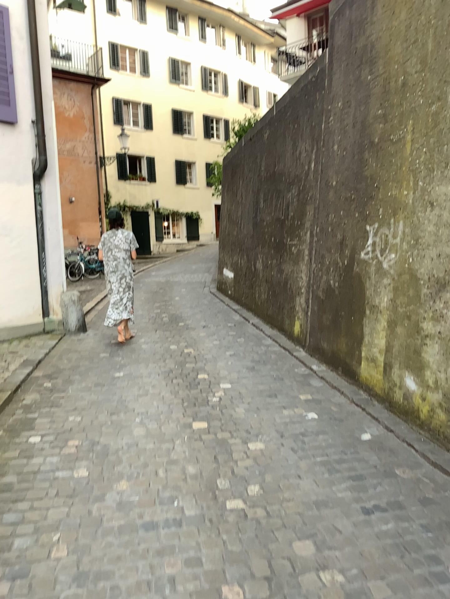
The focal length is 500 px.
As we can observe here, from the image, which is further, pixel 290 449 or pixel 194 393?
pixel 194 393

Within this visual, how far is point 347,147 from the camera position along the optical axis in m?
4.68

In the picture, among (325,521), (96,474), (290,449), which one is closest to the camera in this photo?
(325,521)

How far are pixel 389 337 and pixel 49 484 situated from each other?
101 inches

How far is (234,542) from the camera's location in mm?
2301

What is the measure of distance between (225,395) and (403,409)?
4.69 feet

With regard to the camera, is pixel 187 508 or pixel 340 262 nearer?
pixel 187 508

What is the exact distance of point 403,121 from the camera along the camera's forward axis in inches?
146

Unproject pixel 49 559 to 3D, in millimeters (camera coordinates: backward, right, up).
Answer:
(-2203, -777, -1151)

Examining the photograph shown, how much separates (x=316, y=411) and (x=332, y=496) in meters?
1.20

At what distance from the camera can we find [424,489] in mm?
2744

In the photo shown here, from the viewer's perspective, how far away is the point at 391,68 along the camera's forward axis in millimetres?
3957

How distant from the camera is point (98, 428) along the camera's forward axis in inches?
140

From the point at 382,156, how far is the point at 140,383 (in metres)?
2.83

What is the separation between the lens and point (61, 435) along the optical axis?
3.43m

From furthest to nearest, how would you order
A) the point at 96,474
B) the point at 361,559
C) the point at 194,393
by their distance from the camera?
the point at 194,393 > the point at 96,474 > the point at 361,559

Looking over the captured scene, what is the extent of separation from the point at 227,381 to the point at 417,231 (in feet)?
6.98

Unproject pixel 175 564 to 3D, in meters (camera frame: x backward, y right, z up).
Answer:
(-2.17, -0.22, -1.16)

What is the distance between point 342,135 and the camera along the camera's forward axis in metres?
4.79

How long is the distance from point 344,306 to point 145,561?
119 inches

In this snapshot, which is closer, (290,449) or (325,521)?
(325,521)

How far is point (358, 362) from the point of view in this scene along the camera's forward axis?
14.1 ft

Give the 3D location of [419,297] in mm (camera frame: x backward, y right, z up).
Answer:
(-3432, 1326, 4)
